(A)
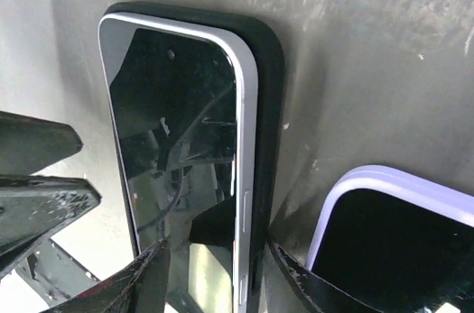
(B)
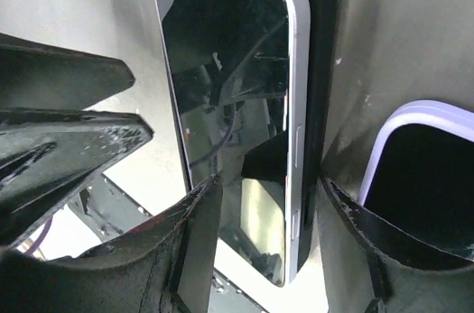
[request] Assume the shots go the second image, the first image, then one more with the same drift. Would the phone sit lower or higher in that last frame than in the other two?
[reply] lower
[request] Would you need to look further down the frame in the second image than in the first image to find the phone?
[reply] no
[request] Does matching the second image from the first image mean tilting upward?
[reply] no
